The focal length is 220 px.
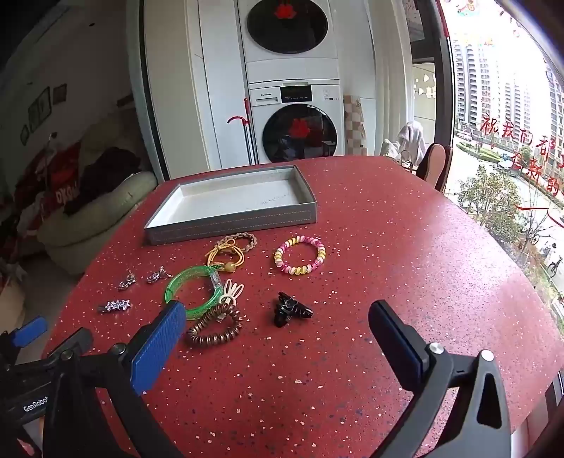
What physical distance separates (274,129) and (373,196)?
109.2cm

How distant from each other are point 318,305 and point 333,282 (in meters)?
0.038

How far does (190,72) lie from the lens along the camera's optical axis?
2.619ft

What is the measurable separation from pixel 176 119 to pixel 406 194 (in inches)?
44.55

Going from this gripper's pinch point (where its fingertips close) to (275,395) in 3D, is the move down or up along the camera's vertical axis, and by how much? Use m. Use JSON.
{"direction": "down", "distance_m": 0.089}

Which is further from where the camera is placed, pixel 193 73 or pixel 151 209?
pixel 193 73

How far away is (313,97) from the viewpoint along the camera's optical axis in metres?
1.143

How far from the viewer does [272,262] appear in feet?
0.910

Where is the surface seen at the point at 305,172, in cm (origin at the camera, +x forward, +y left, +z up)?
(54.6, -7.8, 17.9)

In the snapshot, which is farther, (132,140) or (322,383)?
(132,140)

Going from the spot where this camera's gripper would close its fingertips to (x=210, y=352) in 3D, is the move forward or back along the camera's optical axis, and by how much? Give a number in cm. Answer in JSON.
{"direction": "forward", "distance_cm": 5.2}

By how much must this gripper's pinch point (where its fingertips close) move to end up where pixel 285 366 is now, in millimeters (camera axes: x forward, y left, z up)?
(35, -7, -72)

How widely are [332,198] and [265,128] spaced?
1.082 meters

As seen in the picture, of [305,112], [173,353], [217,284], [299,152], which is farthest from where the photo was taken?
[299,152]

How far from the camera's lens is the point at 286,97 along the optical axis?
44.99 inches

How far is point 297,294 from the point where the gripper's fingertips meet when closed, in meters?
0.106

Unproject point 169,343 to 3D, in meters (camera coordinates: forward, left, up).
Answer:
(0.086, 0.051, -0.049)

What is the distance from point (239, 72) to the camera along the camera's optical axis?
3.460 feet

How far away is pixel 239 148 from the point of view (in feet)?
4.492

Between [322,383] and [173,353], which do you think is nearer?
[322,383]

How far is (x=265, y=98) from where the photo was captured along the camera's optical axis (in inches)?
45.13

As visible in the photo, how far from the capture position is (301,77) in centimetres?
106.0

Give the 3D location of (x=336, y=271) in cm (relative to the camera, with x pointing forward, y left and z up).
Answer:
(25.2, -7.3, -3.6)

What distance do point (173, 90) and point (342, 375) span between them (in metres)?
1.289

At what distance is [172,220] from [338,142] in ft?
4.212

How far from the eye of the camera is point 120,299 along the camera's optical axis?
0.795 ft

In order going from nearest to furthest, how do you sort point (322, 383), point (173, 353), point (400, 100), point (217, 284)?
point (322, 383)
point (173, 353)
point (217, 284)
point (400, 100)
